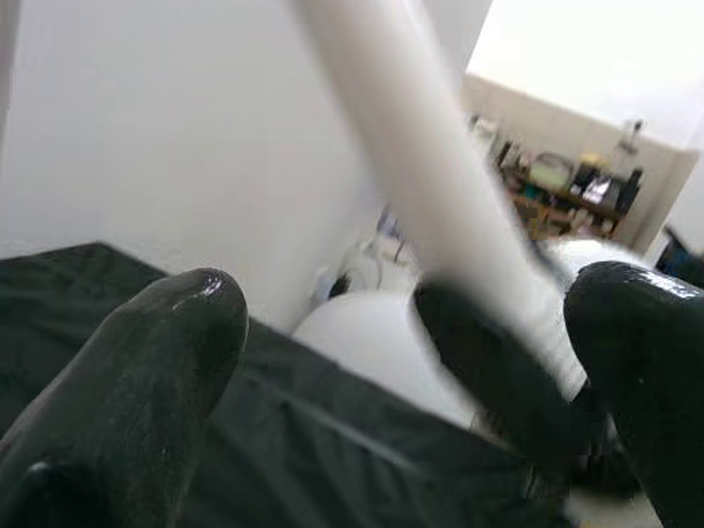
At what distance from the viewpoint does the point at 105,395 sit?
61 mm

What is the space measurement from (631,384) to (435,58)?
137 millimetres

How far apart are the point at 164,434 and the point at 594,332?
69 mm

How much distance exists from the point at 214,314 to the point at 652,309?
0.214 ft

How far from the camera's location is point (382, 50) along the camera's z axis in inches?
6.93

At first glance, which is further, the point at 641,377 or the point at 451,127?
the point at 451,127

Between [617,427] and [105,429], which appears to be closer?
[105,429]

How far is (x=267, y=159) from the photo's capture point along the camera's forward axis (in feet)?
2.836

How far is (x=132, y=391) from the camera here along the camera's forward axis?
0.063m

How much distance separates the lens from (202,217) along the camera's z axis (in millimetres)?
810

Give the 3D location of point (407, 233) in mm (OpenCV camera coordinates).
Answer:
(19, -11, 193)

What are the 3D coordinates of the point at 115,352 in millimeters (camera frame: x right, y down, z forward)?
(-29, 11, 67)

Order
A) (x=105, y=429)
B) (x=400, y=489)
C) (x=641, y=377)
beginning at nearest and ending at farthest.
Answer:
(x=105, y=429), (x=641, y=377), (x=400, y=489)

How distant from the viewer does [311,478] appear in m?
0.436

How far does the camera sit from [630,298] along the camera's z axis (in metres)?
0.083

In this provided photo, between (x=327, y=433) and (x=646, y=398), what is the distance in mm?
448

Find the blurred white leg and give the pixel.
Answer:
(421, 181)

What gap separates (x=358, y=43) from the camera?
176mm
